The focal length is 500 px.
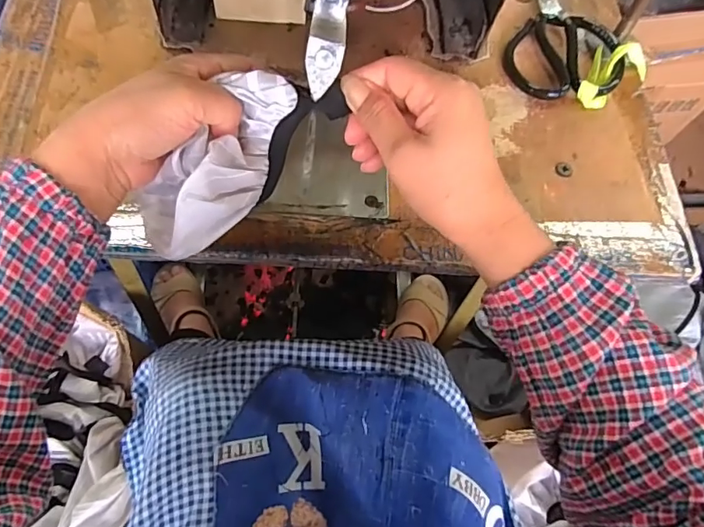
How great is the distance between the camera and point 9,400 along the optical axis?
9.73 inches

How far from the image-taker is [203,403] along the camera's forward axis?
0.435 metres

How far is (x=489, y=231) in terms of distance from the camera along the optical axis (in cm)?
29.3

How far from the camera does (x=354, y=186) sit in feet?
1.372

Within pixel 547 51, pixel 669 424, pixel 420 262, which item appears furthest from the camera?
pixel 547 51

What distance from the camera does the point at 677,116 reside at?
113.2 centimetres

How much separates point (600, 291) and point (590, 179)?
19.6 cm

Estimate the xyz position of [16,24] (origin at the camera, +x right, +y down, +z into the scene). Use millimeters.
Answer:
(-316, -223, 456)

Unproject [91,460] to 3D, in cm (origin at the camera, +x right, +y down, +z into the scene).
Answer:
(-28.9, 21.8, 51.6)

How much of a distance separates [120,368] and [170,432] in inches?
9.38

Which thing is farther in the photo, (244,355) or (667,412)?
(244,355)

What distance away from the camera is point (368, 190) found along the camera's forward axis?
42.0cm

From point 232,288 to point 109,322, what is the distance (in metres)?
0.620

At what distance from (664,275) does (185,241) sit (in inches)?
14.49

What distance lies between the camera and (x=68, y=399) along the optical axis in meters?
0.572

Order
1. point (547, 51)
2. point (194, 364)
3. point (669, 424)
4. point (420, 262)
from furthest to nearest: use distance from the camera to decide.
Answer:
point (547, 51) > point (194, 364) > point (420, 262) > point (669, 424)

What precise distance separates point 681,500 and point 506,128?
1.042ft

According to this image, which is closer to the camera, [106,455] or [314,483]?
[314,483]

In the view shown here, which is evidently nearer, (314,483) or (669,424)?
(669,424)

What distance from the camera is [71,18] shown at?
0.469 m

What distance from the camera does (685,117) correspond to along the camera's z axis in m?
1.139

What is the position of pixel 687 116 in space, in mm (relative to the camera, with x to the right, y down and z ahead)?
(698, -303, 1139)

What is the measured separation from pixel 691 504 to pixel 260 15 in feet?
1.607
